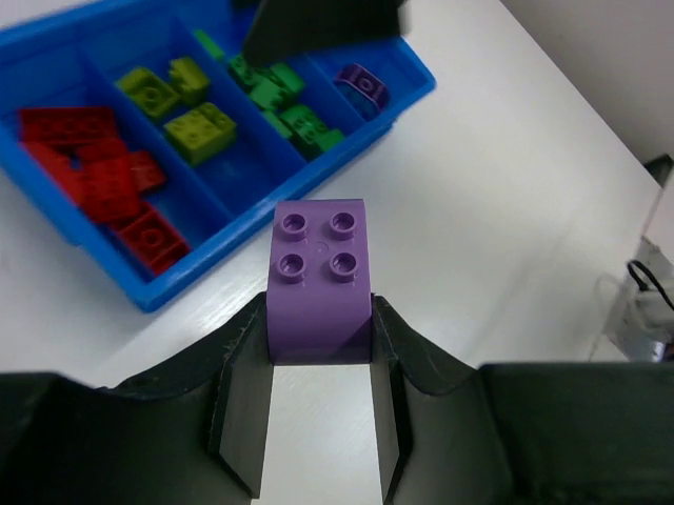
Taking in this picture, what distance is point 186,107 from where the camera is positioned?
0.373 metres

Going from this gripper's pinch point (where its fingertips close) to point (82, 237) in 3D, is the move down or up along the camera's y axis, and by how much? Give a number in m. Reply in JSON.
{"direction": "up", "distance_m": 0.028}

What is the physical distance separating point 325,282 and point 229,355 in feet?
0.159

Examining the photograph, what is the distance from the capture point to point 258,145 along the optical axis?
1.229 feet

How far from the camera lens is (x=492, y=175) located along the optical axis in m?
0.526

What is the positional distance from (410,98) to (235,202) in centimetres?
19.1

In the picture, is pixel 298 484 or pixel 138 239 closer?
pixel 138 239

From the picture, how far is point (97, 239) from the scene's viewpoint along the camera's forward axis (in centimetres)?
24.9

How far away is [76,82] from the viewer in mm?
328

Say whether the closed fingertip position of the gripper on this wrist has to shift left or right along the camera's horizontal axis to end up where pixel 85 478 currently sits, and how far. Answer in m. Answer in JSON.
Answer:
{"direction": "left", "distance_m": 0.020}

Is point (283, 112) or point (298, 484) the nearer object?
point (298, 484)

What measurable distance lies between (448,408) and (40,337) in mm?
338

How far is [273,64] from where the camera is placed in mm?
202

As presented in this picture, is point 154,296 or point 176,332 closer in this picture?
point 154,296

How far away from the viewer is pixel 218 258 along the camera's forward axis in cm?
34.2

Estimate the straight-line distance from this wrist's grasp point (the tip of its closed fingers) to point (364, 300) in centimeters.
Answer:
2.6

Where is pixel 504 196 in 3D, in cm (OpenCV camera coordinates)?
(20.9, -7.2, 52.3)

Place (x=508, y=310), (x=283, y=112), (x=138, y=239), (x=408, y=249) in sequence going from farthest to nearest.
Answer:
(x=508, y=310) → (x=408, y=249) → (x=283, y=112) → (x=138, y=239)

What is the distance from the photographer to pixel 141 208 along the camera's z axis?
304 mm

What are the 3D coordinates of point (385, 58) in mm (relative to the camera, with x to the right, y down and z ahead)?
(47, -202, 426)

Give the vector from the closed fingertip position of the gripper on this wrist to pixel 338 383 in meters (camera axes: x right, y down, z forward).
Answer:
(0.005, 0.098, 0.218)

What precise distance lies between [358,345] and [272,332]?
0.089 ft

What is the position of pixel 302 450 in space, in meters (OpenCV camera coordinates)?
(-0.031, 0.163, 0.338)

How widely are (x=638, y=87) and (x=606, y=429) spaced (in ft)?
2.759

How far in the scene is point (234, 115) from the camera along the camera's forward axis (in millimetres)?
369

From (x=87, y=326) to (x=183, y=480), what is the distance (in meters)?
0.292

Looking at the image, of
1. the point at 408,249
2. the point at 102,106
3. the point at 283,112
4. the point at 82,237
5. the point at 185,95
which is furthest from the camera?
the point at 408,249
